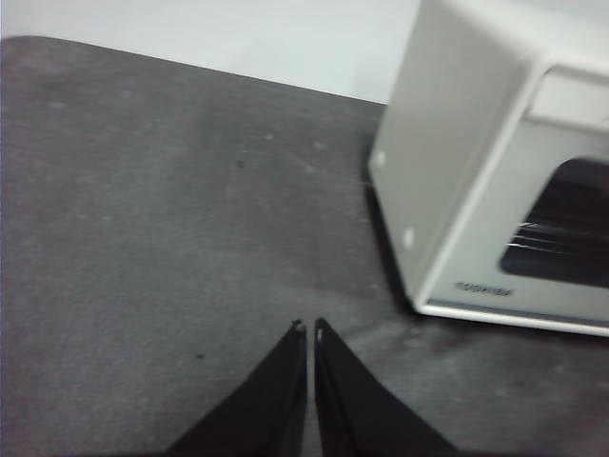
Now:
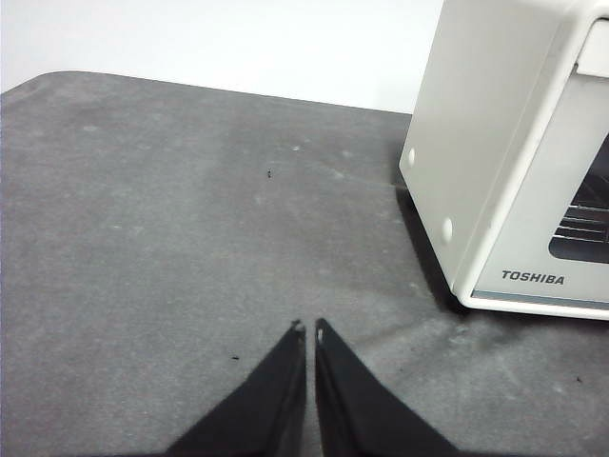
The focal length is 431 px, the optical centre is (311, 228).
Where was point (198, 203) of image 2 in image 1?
[168, 193]
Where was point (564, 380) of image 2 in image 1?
[507, 384]
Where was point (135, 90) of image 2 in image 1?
[105, 63]
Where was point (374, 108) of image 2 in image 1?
[349, 97]
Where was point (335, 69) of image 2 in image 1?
[312, 55]
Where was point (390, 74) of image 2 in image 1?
[367, 65]
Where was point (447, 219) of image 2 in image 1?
[408, 230]
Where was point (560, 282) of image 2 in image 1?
[508, 294]
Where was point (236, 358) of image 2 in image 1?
[201, 357]
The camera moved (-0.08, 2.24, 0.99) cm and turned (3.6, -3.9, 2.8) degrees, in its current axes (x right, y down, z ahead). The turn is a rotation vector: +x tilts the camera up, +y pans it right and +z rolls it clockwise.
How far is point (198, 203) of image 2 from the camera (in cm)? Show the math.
In image 1: (168, 193)
Lens distortion: small
Corrected for the turn = (168, 193) rotated by (-3.6, 3.9, -2.8) degrees = (199, 227)
Disparity in y = 227 − 203 = 24 px
Pixels from centre = 227 − 228 = -1 px
Depth = (focal length × move down − pixels from centre × move ahead) / disparity = (431 × 2.24 − (-1) × 0.99) / 24 = (965.44 − (-0.99)) / 24 = 966.43 / 24 = 40.3 cm
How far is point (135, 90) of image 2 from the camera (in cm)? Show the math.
In image 1: (105, 63)
Lens distortion: small
Corrected for the turn = (105, 63) rotated by (-3.6, 3.9, -2.8) degrees = (137, 107)
Disparity in y = 107 − 90 = 17 px
Pixels from centre = 107 − 228 = -121 px
Depth = (focal length × move down − pixels from centre × move ahead) / disparity = (431 × 2.24 − (-121) × 0.99) / 17 = (965.44 − (-119.79)) / 17 = 1085.23 / 17 = 63.8 cm
